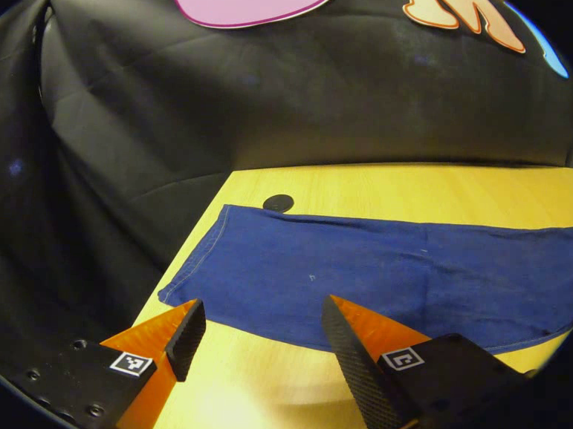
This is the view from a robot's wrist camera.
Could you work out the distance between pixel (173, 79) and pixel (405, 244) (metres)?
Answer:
roughly 0.470 metres
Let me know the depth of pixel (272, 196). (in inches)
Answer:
roughly 15.6 inches
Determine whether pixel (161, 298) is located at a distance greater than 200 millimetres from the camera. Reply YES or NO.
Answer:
YES
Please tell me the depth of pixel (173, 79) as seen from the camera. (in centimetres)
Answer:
roughly 32.5 centimetres
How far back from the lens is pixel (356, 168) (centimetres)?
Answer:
roughly 40.9 centimetres
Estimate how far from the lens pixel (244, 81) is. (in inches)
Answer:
roughly 12.9 inches
